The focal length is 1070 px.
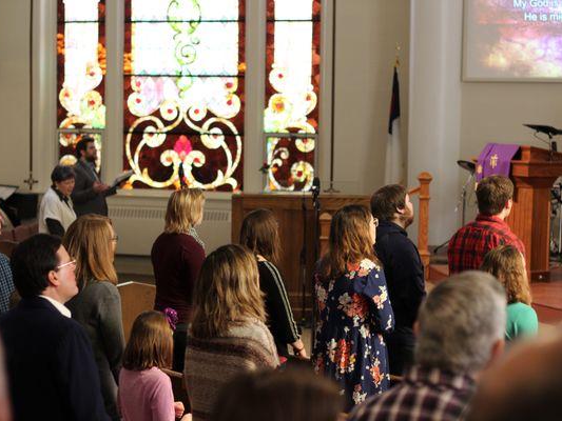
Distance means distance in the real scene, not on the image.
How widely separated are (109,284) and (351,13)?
25.7ft

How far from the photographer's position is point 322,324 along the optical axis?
4404 mm

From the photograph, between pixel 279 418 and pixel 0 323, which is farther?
pixel 0 323

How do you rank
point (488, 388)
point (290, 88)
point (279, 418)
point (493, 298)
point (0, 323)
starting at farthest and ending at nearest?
1. point (290, 88)
2. point (0, 323)
3. point (493, 298)
4. point (279, 418)
5. point (488, 388)

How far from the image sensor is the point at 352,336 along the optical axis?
14.2 feet

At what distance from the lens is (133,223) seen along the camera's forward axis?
12004 mm

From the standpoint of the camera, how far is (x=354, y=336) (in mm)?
4311

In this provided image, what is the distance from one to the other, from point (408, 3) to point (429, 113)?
129 centimetres

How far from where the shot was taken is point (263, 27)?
11.7 meters

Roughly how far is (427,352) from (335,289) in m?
2.17

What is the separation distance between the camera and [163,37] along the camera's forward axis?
39.6ft

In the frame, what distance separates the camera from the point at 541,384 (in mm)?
1094

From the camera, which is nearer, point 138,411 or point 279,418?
point 279,418

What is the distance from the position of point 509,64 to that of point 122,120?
435 cm

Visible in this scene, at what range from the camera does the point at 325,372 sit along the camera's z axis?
4380 millimetres

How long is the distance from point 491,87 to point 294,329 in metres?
7.01

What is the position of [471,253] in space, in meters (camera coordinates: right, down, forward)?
(0.85, 0.19, 4.80)

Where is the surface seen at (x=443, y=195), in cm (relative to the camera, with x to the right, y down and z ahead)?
(163, -15, 1082)

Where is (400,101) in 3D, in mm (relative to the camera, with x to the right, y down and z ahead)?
(1240, -1136, 11181)

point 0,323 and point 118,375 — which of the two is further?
point 118,375

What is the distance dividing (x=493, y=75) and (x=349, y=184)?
1879 mm

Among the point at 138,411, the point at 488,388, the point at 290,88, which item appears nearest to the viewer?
the point at 488,388

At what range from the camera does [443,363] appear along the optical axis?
6.89ft
